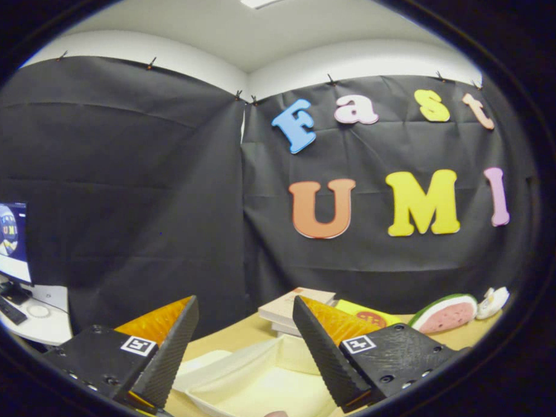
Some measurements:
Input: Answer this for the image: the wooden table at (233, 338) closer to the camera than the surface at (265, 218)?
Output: yep
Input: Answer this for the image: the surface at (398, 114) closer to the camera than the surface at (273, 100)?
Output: yep
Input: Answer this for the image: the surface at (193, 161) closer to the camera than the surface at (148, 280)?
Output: nope
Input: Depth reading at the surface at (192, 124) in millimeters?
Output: about 858 mm
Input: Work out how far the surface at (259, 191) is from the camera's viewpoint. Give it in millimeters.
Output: about 1074 mm
